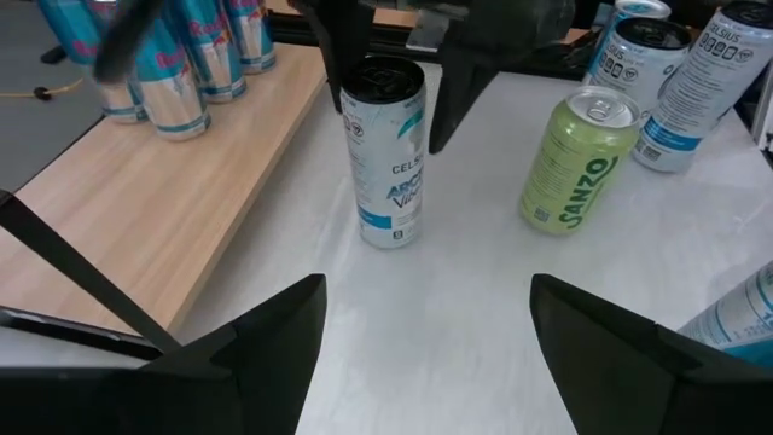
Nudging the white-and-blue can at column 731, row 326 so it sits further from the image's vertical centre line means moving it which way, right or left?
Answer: right
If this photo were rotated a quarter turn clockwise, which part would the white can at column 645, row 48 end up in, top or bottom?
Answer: bottom
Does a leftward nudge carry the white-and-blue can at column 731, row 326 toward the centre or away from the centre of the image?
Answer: toward the centre
